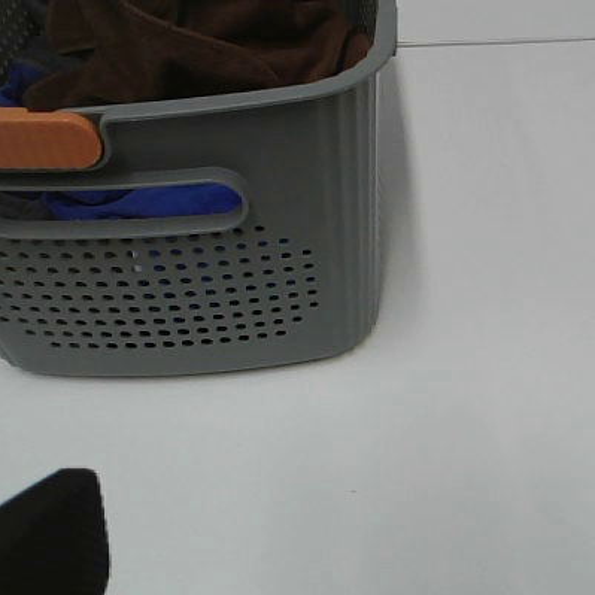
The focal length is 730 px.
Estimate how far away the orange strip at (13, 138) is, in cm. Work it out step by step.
Physical size ≈ 2.4 cm
Edge pixels: (13, 169), (15, 108)
Size in pixels = √((15 − 13)² + (169 − 108)²) = 61 px
Depth = focal length × physical size / size in pixels = 730 × 2.4 / 61 = 28.7 cm
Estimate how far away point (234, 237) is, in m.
0.349
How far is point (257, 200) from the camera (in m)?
0.333
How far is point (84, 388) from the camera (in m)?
0.437
